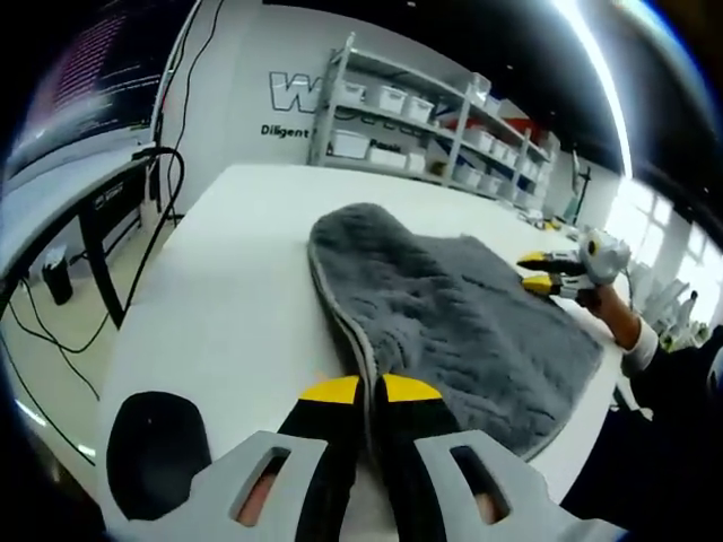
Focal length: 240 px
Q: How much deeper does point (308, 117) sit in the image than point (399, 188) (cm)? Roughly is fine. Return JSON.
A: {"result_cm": 120}
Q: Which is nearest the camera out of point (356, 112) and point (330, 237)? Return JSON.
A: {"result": "point (330, 237)"}
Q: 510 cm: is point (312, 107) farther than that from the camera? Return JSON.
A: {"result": false}
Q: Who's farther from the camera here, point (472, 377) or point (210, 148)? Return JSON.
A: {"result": "point (210, 148)"}
